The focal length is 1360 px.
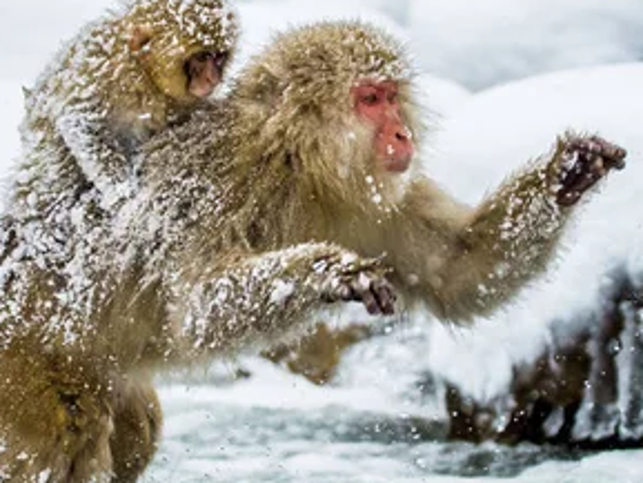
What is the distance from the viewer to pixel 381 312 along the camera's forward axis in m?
2.40

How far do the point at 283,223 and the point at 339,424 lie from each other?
2.00 meters

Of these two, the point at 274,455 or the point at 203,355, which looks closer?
the point at 203,355

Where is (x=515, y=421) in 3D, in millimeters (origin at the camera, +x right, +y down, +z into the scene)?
(681, 635, 4796)

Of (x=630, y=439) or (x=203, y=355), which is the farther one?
(x=630, y=439)

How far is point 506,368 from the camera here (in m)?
4.81

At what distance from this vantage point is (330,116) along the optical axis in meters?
3.14

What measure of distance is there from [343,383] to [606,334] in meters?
1.07

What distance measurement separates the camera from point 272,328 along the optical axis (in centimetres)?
281

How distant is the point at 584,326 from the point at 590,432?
1.21 feet

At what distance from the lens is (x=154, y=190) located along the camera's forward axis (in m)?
3.10

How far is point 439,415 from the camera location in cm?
496

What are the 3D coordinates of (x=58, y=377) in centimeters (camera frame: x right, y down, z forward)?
(-59, 31, 306)

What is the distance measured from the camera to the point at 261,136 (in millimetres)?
3162

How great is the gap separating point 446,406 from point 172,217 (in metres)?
2.14

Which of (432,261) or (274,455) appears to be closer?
(432,261)

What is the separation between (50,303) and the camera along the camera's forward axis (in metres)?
3.09

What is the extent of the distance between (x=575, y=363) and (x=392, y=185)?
5.88 feet

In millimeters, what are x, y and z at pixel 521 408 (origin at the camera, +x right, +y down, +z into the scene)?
(702, 586, 4781)

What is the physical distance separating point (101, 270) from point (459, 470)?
76.4 inches

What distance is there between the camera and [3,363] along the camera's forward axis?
9.97 ft
